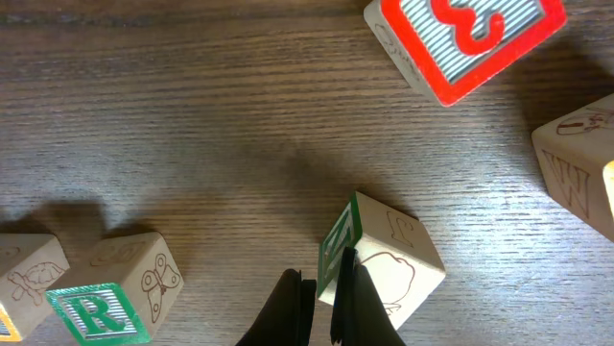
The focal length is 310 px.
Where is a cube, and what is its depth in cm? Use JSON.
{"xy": [33, 259], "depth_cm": 12.5}
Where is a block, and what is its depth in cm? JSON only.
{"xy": [389, 238], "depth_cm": 10.0}
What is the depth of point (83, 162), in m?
0.121
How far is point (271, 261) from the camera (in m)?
0.135
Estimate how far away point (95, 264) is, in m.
0.117
